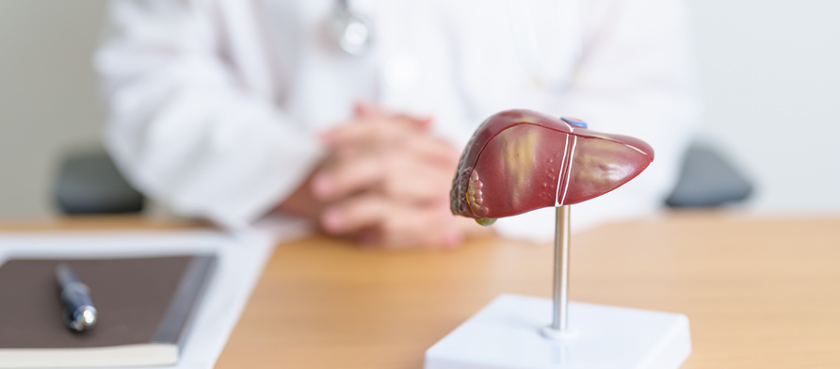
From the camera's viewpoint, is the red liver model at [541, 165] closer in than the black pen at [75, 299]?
yes

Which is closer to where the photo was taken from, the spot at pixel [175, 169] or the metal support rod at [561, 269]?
the metal support rod at [561, 269]

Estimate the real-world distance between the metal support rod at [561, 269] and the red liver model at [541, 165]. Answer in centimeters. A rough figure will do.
9 centimeters

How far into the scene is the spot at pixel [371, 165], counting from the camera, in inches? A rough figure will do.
41 inches

